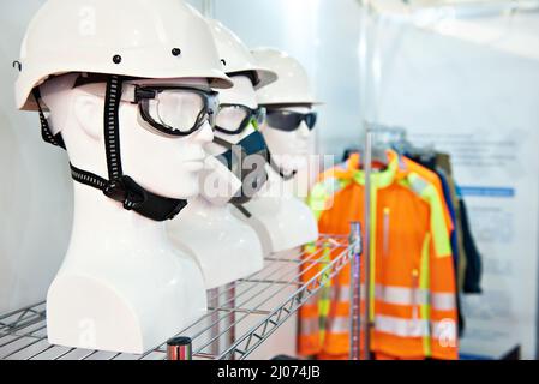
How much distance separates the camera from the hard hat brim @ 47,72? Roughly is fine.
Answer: 1.08 metres
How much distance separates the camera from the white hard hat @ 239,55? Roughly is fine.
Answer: 1.30 metres
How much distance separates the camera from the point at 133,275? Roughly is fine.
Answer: 1.13 metres
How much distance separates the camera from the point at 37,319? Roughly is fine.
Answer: 1.23 metres
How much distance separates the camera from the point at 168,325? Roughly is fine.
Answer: 1.14 metres
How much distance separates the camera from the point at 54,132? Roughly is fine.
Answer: 1.16 metres
